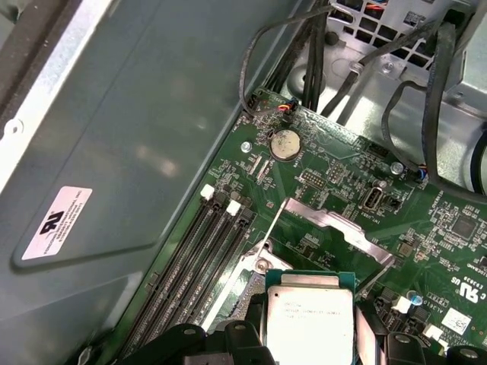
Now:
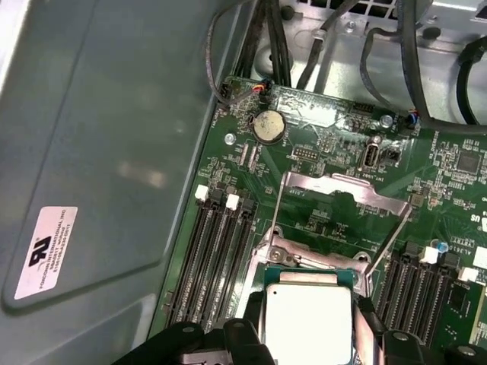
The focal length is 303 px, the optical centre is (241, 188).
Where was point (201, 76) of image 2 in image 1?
[233, 82]
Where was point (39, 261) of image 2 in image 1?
[49, 231]
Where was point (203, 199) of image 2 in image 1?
[207, 198]
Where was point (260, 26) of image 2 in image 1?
[302, 45]
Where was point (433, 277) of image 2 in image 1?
[400, 325]
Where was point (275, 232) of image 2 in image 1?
[265, 245]
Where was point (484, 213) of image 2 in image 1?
[465, 278]
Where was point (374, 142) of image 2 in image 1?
[379, 186]
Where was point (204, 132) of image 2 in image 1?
[223, 134]
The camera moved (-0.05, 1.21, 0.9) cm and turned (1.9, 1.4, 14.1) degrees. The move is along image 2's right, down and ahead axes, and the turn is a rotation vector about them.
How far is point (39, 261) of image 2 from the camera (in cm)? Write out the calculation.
Match in image 1: (49, 231)
Lens distortion: small
Corrected for the turn = (49, 231) rotated by (-1.9, -1.4, -14.1) degrees = (55, 290)
Disparity in y = 290 − 261 = 29 px
Pixels from centre = 290 − 188 = 102 px
Depth = (focal length × move down − pixels from centre × move ahead) / disparity = (303 × 1.21 − 102 × 0.9) / 29 = (366.63 − 91.8) / 29 = 274.83 / 29 = 9.5 cm
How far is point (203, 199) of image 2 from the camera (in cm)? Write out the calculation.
Match in image 1: (207, 198)
Lens distortion: small
Corrected for the turn = (207, 198) rotated by (-1.9, -1.4, -14.1) degrees = (204, 217)
Disparity in y = 217 − 199 = 18 px
Pixels from centre = 217 − 188 = 29 px
Depth = (focal length × move down − pixels from centre × move ahead) / disparity = (303 × 1.21 − 29 × 0.9) / 18 = (366.63 − 26.1) / 18 = 340.53 / 18 = 18.9 cm
